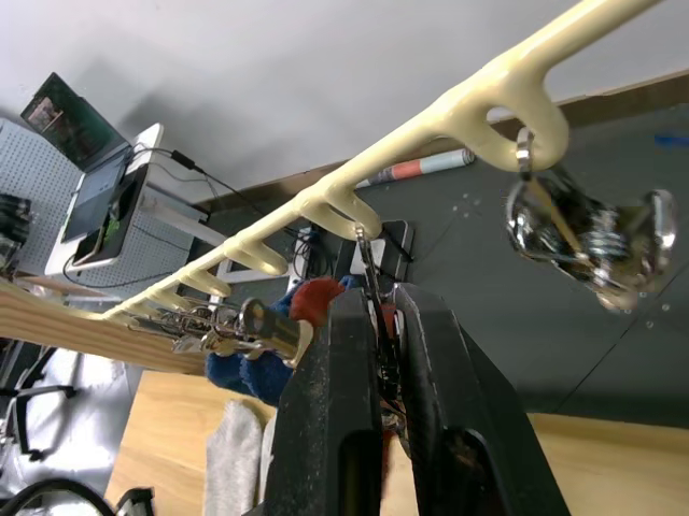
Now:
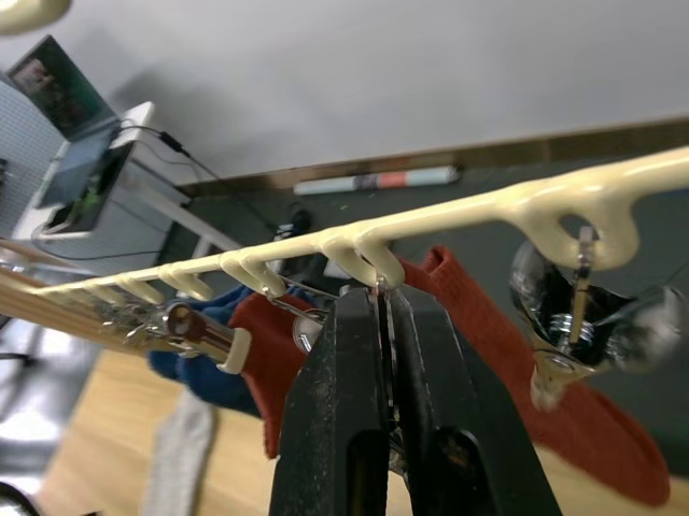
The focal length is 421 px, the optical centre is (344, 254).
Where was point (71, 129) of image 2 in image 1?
[86, 161]
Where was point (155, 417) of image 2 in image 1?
[203, 432]
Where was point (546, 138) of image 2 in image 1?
[560, 105]
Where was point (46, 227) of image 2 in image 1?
[75, 259]
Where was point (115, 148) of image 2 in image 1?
[131, 173]
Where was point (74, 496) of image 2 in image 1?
out of view
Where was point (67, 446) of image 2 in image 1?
[120, 470]
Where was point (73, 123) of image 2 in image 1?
[88, 154]
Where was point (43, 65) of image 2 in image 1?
[52, 102]
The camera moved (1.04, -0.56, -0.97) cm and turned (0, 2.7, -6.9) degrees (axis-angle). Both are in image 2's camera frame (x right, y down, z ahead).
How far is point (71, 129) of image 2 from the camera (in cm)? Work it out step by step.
Match in image 1: (86, 161)
Lens distortion: small
Without the rotation = (86, 161) rotated by (0, -2.7, 6.9) degrees = (72, 126)
Disparity in y = 126 - 129 = -3 px, too small to triangulate
Estimated depth ≈ 123.4 cm
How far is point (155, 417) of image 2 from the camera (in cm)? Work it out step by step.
Match in image 1: (203, 432)
Lens distortion: small
Without the rotation = (203, 432) rotated by (0, -2.7, 6.9) degrees = (160, 415)
Disparity in x = 160 - 155 = 5 px, too small to triangulate
Estimated depth ≈ 50.6 cm
